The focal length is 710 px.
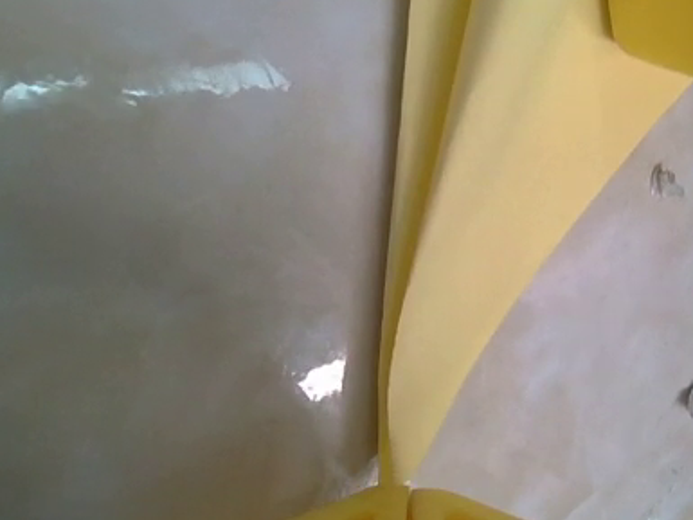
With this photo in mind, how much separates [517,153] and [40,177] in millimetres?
63

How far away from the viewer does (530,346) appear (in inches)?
4.58

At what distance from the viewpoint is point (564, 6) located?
3.88 inches

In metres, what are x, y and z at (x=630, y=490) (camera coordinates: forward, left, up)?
(0.144, -0.060, -0.049)

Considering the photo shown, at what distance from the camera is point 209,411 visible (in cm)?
8.6

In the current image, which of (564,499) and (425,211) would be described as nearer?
(425,211)

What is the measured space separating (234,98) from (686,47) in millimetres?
62

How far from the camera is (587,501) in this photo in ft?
0.45

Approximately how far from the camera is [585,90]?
10.8cm

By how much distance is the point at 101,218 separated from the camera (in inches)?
2.94

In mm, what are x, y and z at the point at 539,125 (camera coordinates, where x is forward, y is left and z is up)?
(103, -29, 20)

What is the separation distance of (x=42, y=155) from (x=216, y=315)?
26mm

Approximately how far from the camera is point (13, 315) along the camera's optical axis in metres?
0.07

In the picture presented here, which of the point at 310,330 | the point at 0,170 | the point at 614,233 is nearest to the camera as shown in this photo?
the point at 0,170

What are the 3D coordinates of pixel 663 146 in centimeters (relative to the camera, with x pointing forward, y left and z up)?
(12.6, -5.8, 2.1)

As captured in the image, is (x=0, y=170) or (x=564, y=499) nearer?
(x=0, y=170)

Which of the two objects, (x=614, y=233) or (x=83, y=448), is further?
(x=614, y=233)

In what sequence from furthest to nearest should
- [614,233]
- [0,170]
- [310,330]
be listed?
1. [614,233]
2. [310,330]
3. [0,170]

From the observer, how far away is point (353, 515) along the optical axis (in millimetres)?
82

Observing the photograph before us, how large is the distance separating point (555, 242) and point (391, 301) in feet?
0.11

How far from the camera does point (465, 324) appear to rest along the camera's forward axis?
0.10 meters

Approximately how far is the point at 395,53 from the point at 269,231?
0.091ft

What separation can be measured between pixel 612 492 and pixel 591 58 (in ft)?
0.29
